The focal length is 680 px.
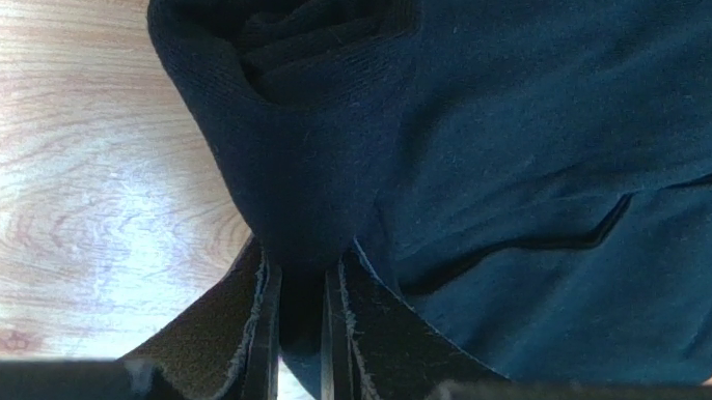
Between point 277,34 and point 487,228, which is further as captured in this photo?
point 487,228

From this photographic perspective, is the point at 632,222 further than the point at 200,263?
Yes

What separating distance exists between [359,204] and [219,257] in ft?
0.236

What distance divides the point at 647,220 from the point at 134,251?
6.49 inches

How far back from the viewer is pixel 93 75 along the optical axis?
0.133 metres

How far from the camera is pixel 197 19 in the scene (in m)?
0.120

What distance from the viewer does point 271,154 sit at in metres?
0.113

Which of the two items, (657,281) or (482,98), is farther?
(657,281)

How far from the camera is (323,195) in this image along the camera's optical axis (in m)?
0.120

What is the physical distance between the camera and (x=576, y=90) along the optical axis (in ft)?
0.579

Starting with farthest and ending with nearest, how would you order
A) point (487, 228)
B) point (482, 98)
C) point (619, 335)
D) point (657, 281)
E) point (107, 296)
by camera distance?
point (619, 335) > point (657, 281) > point (487, 228) > point (107, 296) > point (482, 98)

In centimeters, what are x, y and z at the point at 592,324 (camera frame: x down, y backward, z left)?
(4.8, -27.0, -9.0)

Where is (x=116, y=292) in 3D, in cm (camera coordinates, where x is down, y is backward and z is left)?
(2.6, -18.6, 6.7)

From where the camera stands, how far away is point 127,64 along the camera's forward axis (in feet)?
0.440

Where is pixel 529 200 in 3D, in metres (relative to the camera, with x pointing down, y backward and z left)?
(0.000, -0.202, -0.050)

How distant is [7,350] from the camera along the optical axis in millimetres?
189

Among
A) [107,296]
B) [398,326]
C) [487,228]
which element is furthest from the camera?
[487,228]

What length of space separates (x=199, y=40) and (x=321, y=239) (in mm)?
43

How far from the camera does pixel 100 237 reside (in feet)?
0.550

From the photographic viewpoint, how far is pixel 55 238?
0.164 metres

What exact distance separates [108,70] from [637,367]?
0.253 metres

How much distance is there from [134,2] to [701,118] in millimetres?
156

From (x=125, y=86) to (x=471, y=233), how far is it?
116 mm
